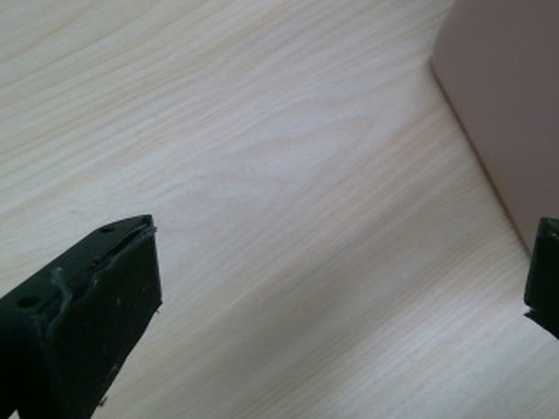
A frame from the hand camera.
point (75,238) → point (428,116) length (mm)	179
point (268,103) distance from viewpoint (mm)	193
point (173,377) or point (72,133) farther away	point (72,133)
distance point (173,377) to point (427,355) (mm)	107
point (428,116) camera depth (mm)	190
